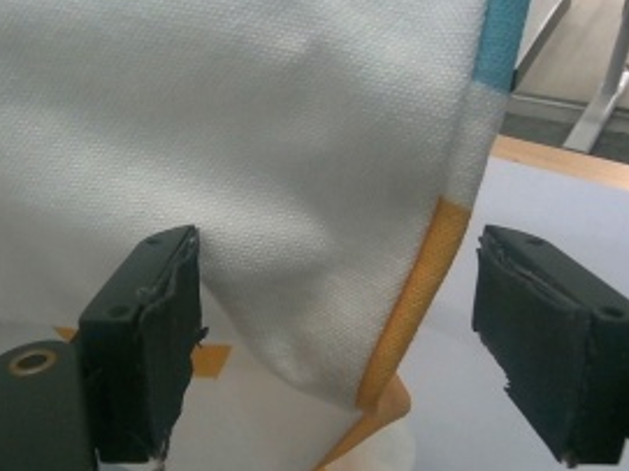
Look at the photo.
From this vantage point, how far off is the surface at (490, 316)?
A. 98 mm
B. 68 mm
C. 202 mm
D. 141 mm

A

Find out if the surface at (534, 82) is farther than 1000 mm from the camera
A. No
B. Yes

B

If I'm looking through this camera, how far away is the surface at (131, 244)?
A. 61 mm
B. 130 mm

B

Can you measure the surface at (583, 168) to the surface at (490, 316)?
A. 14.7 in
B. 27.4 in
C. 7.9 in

A

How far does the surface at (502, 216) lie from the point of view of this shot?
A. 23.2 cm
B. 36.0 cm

B

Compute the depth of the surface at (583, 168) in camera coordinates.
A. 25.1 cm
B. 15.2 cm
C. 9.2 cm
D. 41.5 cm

D

